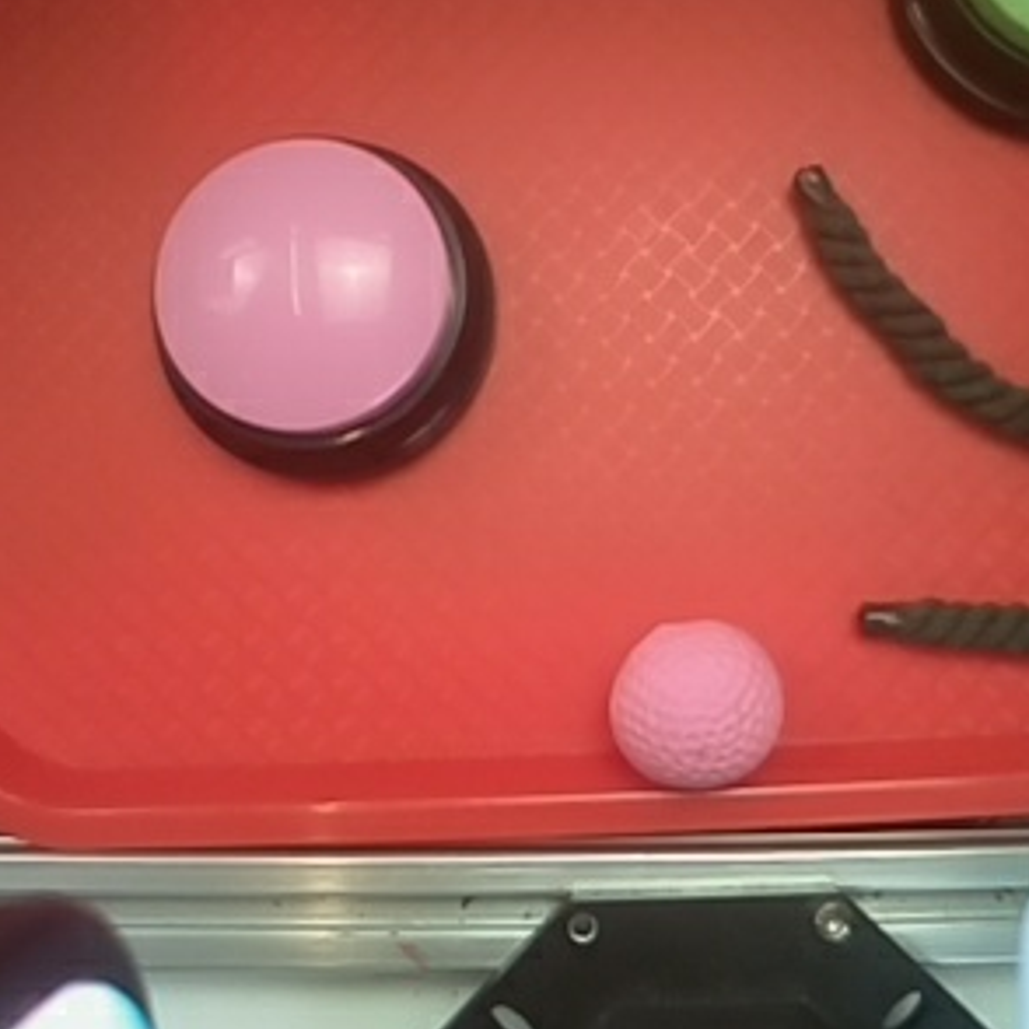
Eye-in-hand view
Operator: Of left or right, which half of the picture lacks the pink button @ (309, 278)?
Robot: right
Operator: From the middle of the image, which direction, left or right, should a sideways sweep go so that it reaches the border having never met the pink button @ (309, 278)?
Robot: right
